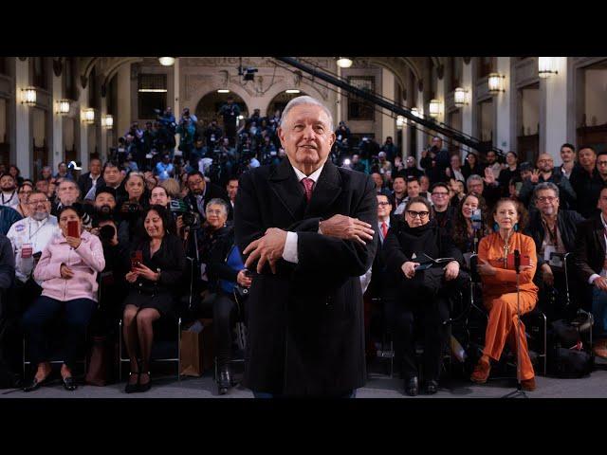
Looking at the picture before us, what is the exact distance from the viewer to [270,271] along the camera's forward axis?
6.75ft

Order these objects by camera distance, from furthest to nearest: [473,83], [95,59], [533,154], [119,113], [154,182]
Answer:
1. [119,113]
2. [95,59]
3. [473,83]
4. [533,154]
5. [154,182]

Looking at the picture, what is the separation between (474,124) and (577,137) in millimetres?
5893

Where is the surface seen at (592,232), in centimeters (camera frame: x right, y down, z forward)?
(244, 4, 593)

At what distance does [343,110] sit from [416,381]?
26277 mm

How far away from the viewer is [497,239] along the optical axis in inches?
222

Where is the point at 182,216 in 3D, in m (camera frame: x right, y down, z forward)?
(-1.09, -0.10, 6.30)

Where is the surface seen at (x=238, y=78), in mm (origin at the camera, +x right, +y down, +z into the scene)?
(-2745, -6311, 29656)

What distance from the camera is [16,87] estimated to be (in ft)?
56.2

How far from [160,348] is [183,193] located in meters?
2.77

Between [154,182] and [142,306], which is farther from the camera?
[154,182]

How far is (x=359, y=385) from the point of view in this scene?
2160 mm

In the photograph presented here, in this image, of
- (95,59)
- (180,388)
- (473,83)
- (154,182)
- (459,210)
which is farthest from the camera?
(95,59)

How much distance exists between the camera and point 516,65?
14.6 meters

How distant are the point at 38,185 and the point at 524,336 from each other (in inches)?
294

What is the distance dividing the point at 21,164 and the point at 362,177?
17.1 metres

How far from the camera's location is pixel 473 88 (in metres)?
18.1

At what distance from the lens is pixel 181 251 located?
224 inches

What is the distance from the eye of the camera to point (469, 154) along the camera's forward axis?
1337cm

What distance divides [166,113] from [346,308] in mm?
13024

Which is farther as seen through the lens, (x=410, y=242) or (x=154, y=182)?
(x=154, y=182)

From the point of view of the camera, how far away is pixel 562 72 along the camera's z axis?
12320mm

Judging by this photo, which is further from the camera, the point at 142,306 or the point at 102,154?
the point at 102,154
